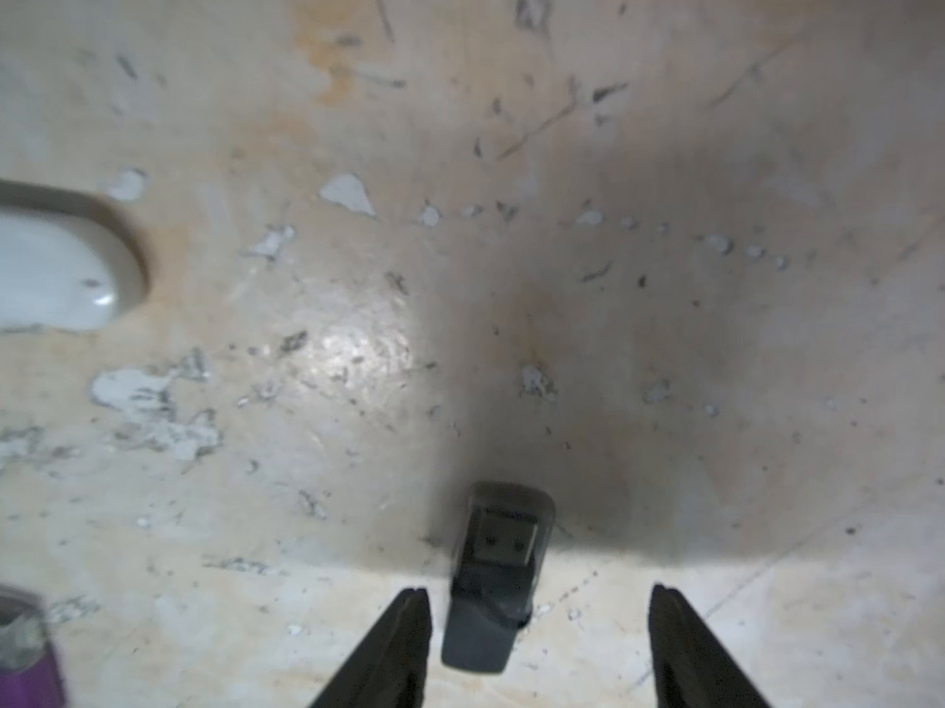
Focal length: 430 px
Operator: How far away from the fingertips is the grey drive?
Robot: 0.008 metres
